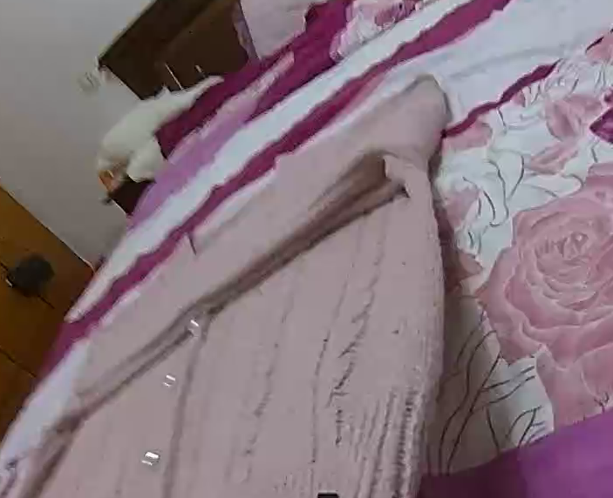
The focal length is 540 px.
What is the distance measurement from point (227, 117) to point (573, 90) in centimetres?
128.8

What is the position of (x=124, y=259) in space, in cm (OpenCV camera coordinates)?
(-35.4, 1.0, 100.8)

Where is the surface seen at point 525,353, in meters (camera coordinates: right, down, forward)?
(0.086, 0.039, 0.196)

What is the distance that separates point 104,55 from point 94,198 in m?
0.74

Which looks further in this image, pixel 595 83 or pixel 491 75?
pixel 491 75

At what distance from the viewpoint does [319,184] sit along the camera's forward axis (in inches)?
16.50

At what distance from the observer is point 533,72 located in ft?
1.20

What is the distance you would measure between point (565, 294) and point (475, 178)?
12.3 centimetres

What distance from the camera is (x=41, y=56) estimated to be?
2.13 metres

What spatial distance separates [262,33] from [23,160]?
1.39 metres

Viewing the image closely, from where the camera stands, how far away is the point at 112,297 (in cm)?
82.3

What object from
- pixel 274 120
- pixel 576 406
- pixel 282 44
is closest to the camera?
pixel 576 406

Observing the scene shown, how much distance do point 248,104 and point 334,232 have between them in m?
1.12

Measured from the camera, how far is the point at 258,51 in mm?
1903

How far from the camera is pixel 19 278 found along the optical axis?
7.425ft

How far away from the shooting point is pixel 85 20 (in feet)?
6.72

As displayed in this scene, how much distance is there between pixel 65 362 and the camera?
76.7 cm

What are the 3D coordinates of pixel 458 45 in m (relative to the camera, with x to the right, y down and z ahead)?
(0.147, -0.216, 0.511)

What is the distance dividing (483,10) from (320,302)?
45.1cm

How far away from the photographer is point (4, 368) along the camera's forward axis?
6.573ft

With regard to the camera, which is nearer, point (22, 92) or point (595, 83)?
point (595, 83)

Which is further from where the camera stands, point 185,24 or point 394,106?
point 185,24

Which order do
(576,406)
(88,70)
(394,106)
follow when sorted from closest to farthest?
(576,406), (394,106), (88,70)
